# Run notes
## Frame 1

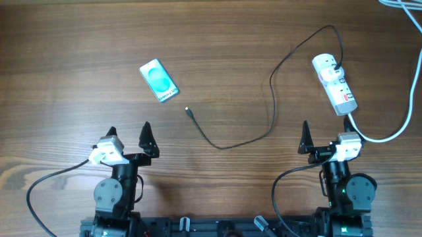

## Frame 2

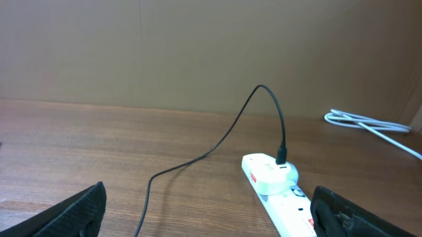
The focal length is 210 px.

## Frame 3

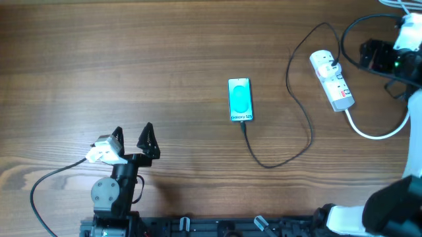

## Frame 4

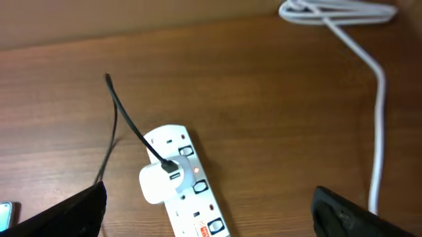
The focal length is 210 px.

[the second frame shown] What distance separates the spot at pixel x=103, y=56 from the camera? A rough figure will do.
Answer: 23 in
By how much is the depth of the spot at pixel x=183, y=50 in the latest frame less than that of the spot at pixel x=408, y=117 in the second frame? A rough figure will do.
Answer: 8 in
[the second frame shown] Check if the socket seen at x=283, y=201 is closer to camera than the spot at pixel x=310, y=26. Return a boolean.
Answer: true
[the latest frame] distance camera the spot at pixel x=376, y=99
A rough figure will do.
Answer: 14 in
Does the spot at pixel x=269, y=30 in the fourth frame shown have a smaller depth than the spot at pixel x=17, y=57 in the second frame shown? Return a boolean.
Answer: true
